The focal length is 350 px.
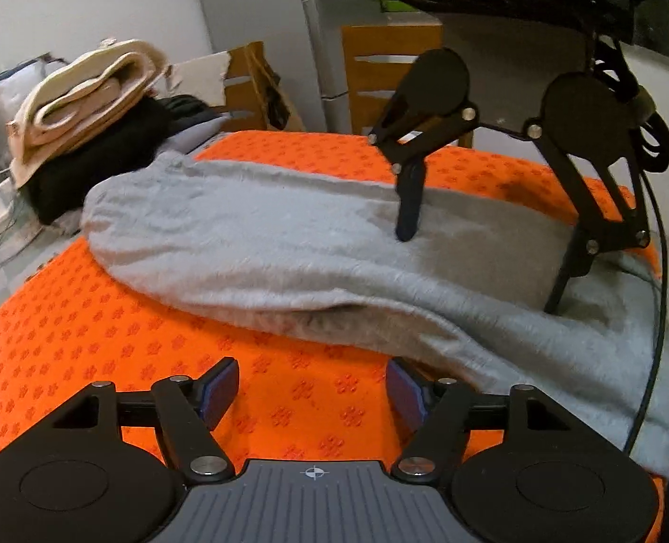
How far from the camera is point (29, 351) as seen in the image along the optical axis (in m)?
0.205

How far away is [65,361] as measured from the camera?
19.4 centimetres

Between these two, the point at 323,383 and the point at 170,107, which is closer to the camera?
the point at 323,383

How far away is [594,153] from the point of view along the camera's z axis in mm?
124

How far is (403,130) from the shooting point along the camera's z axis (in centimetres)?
20.7

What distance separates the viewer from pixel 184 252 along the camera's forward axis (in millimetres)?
242

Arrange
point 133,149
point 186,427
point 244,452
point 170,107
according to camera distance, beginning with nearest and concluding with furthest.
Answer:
point 186,427, point 244,452, point 133,149, point 170,107

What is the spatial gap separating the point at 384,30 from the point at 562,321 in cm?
96.5

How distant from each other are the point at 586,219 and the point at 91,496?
19.6cm

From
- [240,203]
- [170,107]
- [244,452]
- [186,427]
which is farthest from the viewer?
[170,107]

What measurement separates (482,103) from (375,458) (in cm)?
18.0

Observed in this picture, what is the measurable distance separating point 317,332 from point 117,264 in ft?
0.596

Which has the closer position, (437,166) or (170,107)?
(437,166)

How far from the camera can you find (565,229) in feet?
0.643

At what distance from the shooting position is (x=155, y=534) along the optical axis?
0.119 ft

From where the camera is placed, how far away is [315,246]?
233 mm

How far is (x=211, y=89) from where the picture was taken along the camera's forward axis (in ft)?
3.258

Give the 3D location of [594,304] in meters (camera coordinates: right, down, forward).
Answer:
(0.148, 0.017, 0.161)

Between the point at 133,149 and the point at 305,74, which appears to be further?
the point at 305,74

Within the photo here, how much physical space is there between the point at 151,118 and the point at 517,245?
44.6 cm

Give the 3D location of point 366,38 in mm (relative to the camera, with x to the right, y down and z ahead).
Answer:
(100, -668, 857)

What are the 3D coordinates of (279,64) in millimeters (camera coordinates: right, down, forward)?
(-189, -747, 1112)

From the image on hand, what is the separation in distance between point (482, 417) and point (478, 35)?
0.585ft
